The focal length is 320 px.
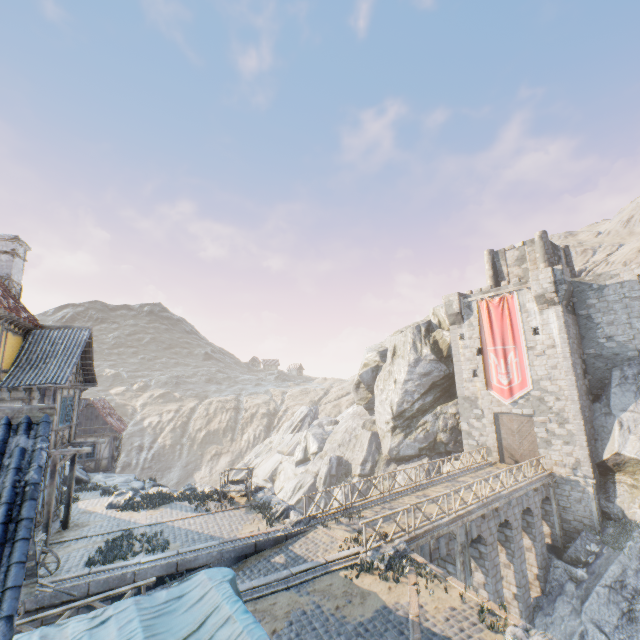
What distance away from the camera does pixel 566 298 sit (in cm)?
2380

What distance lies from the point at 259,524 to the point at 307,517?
2.42 m

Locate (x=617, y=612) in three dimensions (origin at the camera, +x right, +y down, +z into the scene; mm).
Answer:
(15035, 14782, 16172)

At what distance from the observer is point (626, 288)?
22953mm

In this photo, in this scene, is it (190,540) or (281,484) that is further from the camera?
(281,484)

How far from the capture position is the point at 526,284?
25391 millimetres

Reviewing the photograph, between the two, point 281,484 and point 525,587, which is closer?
point 525,587

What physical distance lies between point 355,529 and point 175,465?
4619 centimetres

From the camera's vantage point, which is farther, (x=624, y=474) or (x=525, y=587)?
(x=624, y=474)

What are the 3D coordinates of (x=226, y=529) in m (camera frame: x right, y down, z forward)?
(-4.49, 10.07, 15.38)

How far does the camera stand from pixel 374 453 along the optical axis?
36312 millimetres

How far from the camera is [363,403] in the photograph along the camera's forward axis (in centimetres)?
4538

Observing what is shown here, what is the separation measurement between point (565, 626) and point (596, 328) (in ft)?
61.9

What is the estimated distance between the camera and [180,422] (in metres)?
62.3

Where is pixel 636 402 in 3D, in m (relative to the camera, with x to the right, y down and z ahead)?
(20.49, 5.34, 20.72)

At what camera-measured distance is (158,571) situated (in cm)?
1230

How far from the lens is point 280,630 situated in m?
8.91

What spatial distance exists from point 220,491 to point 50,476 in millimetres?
8184

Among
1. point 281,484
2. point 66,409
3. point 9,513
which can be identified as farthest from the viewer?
point 281,484

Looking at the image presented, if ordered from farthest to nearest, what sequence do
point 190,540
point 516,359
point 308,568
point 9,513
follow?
point 516,359
point 190,540
point 308,568
point 9,513

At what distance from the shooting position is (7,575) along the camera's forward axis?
291 cm

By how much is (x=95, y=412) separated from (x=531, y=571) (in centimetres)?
3473

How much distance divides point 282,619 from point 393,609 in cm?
331
